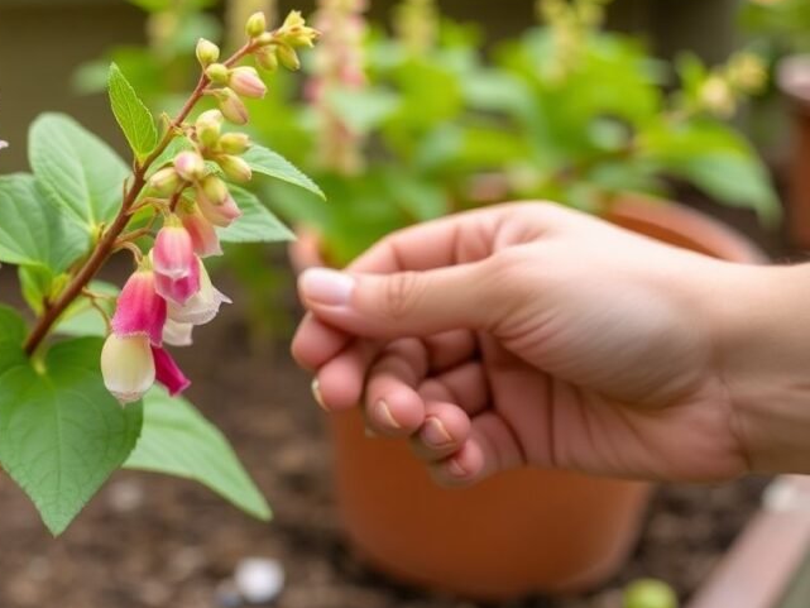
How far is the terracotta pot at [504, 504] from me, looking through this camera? Looking through the camera, the terracotta pot at [504, 504] is about 1137 millimetres away.
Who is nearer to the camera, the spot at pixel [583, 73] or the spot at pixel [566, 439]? Comparing how far the spot at pixel [583, 73] and the spot at pixel [566, 439] are from the camera, the nearer is the spot at pixel [566, 439].
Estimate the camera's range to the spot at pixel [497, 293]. The spot at pixel [497, 293] appears at a camera distance of 827 millimetres.
